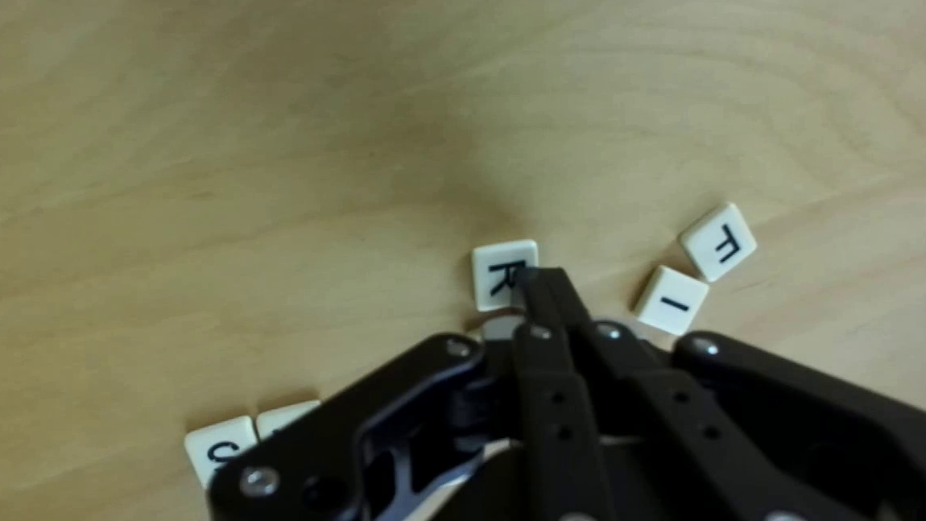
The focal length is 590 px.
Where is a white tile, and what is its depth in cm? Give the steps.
Location: (717, 241)
Edges: (693, 260), (746, 222)
Apparent size = √((746 - 693)² + (260 - 222)²) = 65 px
Actual size ≈ 2.0 cm
Distance from the camera = focal length × actual size / apparent size = 590 × 2.0 / 65 = 18.2 cm
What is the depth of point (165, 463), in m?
0.168
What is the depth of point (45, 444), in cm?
16.0
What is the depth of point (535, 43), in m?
0.153
